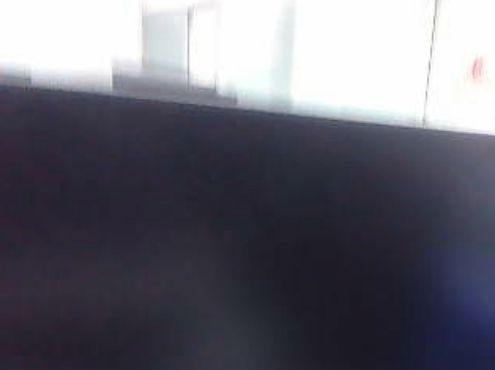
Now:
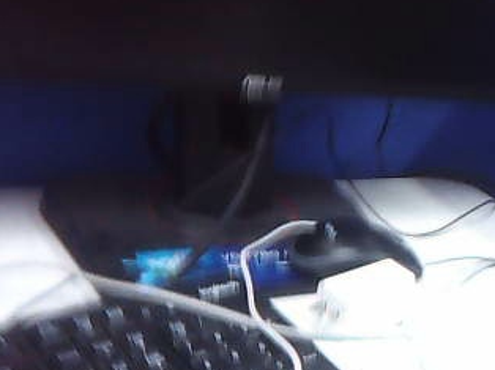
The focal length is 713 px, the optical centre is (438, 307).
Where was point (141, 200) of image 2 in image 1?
out of view
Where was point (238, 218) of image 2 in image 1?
out of view
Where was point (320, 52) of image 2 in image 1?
out of view
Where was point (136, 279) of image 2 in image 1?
out of view
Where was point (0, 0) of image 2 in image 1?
out of view
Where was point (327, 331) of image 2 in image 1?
out of view
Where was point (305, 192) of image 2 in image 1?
out of view
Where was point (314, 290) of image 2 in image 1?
out of view
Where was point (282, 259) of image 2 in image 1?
out of view
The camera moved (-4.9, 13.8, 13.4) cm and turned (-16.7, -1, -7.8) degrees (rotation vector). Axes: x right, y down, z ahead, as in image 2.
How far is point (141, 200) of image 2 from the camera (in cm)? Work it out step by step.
Same point in image 1: out of view, so can't triangulate
Estimated depth ~ 60.3 cm
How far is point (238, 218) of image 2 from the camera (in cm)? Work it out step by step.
Same point in image 1: out of view, so can't triangulate
Estimated depth ~ 61.0 cm
